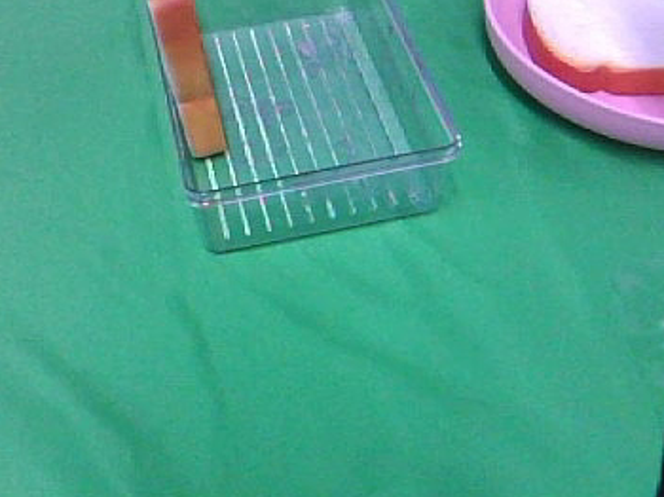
Locate the green desk with one point.
(21, 344)
camera to the spot at pixel (313, 287) distance pls
In mm, please.
446 millimetres
Of the spot at pixel (226, 0) and the spot at pixel (541, 285), which has the smaller depth?
the spot at pixel (541, 285)
